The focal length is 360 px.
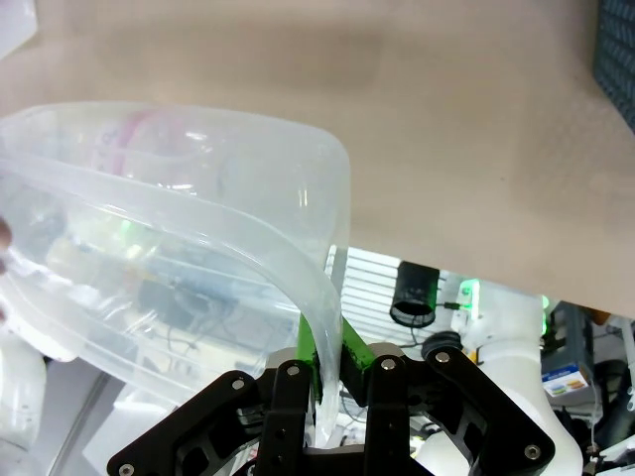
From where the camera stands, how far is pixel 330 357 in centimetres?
11.8

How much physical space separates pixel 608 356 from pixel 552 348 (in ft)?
2.74

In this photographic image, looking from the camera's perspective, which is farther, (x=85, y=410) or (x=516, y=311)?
(x=85, y=410)

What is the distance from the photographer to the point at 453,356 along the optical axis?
4.13 inches

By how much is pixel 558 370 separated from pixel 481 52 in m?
1.53

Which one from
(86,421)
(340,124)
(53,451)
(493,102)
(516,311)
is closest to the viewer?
(493,102)

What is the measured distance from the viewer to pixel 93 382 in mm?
2845

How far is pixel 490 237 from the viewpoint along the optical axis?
371 millimetres

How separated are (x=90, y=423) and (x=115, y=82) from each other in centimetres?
383.6

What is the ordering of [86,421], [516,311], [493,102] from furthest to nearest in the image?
1. [86,421]
2. [516,311]
3. [493,102]

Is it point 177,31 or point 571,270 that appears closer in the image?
point 177,31

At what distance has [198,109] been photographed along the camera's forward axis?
1.156 ft

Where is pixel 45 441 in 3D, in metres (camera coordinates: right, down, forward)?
(-2.541, 1.827, 2.276)

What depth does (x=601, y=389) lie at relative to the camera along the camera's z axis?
1.74 metres

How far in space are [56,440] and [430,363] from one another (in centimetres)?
390.2

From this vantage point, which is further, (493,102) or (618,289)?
(618,289)

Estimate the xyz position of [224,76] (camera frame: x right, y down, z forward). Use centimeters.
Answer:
(-9.3, -16.9, 32.5)

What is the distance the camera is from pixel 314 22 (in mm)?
267

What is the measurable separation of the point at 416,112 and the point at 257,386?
0.28 m

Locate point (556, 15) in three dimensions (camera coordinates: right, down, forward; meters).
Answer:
(0.187, -0.181, 0.195)

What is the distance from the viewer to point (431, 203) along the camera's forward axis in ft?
1.20

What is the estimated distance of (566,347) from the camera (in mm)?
1318

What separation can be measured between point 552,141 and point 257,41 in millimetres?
286
